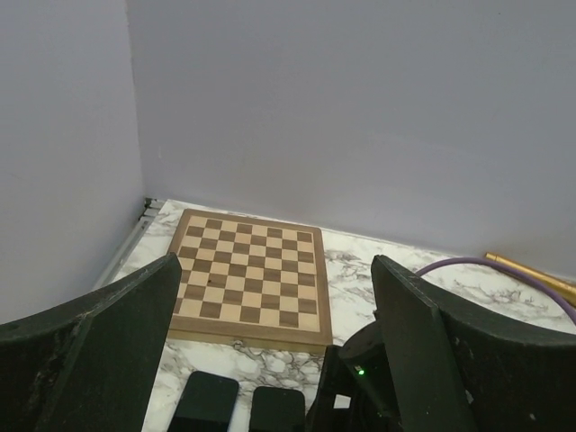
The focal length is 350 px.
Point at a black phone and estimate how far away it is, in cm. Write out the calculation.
Position in the image: (204, 409)
Opposite edges: (180, 399), (231, 414)
Size in the image = √((231 − 180)² + (414 − 399)²) = 53 px
True size ≈ 6.8 cm
Distance from the camera = focal length × true size ÷ size in the image = 350 × 6.8 ÷ 53 = 44.9 cm
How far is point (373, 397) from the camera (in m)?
0.284
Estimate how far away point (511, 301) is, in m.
0.722
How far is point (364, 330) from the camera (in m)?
0.323
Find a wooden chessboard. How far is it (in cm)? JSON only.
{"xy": [255, 283], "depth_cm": 60.4}
